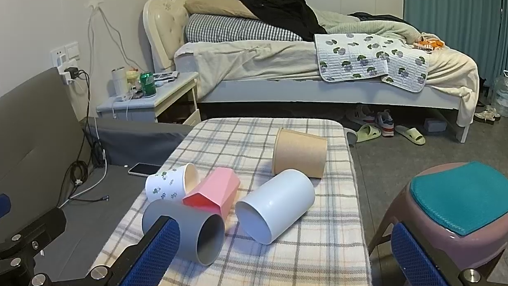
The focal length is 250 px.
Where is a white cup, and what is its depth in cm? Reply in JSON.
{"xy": [275, 205], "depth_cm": 31.3}
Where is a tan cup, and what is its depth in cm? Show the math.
Position in the image: (299, 153)
Edge pixels: (273, 150), (326, 158)
Size in the image = sqrt((326 - 273)**2 + (158 - 150)**2) = 54 px
Physical size ~ 8.9 cm
Distance = focal length * physical size / size in the image = 250 * 8.9 / 54 = 41.2 cm
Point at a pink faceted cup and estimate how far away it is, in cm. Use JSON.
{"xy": [213, 193], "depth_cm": 34.2}
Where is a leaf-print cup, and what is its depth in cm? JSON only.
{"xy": [170, 182], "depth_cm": 36.2}
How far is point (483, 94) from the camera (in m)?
2.375
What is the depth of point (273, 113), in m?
1.632
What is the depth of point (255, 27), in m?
1.476
